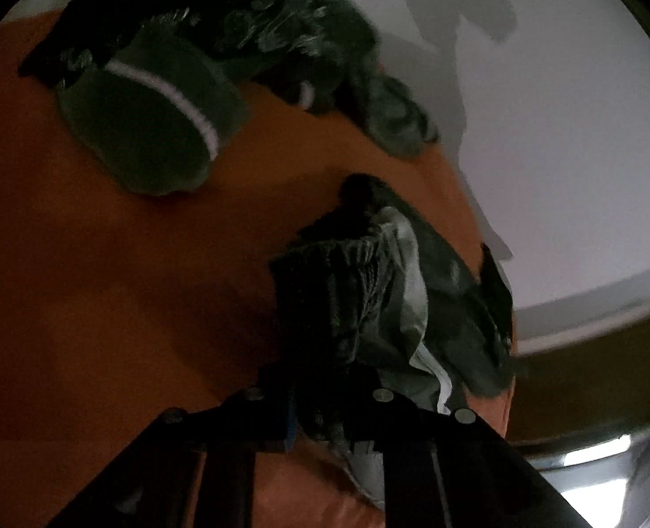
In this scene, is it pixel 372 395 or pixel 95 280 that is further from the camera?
pixel 95 280

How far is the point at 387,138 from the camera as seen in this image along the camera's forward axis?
0.50 metres

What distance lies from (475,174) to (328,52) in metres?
0.87

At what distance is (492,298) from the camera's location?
0.73 m

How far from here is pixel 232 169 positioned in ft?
0.85

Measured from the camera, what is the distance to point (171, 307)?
188 millimetres

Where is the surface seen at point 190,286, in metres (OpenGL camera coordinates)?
(-0.110, -0.018, -0.202)

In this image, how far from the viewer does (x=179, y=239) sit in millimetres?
205

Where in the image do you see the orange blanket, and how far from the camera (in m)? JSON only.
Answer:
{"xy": [101, 303], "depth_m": 0.149}

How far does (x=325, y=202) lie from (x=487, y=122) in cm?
86.6

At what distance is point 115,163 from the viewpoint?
16.4cm

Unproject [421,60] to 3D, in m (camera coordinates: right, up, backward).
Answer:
(0.361, 0.756, -0.747)

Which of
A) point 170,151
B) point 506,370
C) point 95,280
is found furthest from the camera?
point 506,370

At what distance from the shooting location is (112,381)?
0.14 meters

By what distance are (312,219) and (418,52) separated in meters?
0.92

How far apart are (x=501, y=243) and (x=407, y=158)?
766mm

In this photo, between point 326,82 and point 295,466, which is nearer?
point 295,466

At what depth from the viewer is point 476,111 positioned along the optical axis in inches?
30.28
